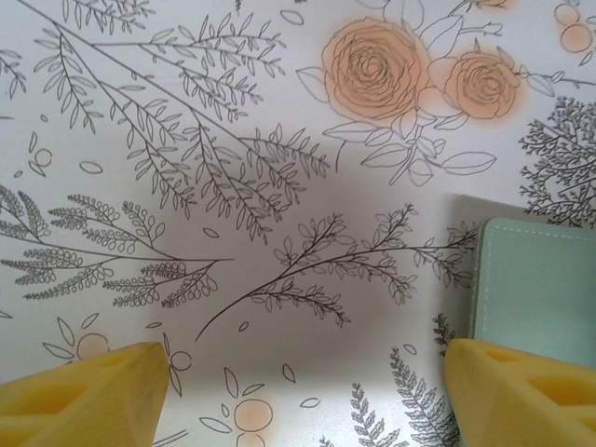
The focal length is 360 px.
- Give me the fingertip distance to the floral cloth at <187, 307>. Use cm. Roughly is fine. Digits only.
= 5
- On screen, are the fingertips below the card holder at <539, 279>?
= yes
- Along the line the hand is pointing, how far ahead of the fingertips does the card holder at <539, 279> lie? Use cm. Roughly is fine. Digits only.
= 3
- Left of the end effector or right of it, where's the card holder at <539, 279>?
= right
